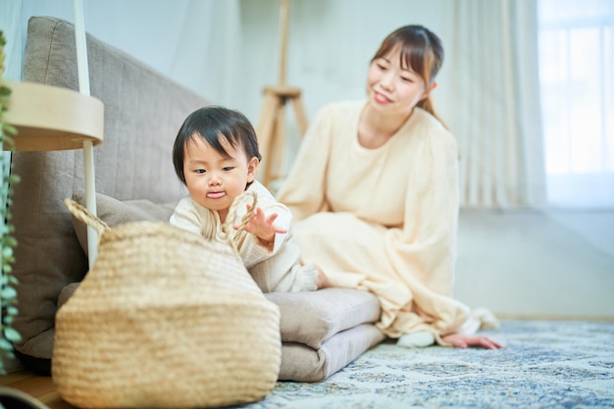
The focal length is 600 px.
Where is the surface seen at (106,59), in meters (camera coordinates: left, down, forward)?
(0.51, -0.37, 1.51)

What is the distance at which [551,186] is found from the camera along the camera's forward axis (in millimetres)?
2715

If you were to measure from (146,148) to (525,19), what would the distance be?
6.24ft

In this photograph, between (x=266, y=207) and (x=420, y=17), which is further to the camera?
(x=420, y=17)

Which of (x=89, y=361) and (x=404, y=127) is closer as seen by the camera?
(x=89, y=361)

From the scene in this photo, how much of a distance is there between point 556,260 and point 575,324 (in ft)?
1.33

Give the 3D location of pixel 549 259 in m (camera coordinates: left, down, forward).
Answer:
(-1.11, 0.25, 2.74)

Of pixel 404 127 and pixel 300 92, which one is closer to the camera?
pixel 404 127

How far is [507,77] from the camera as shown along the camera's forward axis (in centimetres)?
273

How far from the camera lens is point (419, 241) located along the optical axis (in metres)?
1.90

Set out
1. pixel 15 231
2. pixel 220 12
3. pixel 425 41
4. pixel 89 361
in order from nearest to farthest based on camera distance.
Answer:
pixel 89 361
pixel 15 231
pixel 425 41
pixel 220 12

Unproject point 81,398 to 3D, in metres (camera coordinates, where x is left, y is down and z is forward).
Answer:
(0.34, 0.29, 0.89)

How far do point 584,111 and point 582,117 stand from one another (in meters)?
0.03

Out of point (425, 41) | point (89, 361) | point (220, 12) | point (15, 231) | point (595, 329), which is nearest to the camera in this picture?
point (89, 361)

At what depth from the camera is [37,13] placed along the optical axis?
143 cm

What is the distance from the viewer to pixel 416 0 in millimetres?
2885

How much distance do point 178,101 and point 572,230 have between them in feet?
6.10

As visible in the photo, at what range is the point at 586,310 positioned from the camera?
2689 millimetres

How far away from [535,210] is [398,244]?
44.5 inches

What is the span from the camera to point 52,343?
123 centimetres

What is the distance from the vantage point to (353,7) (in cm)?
298

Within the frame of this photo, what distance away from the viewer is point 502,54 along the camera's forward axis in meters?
2.75

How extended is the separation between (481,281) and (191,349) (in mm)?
2166
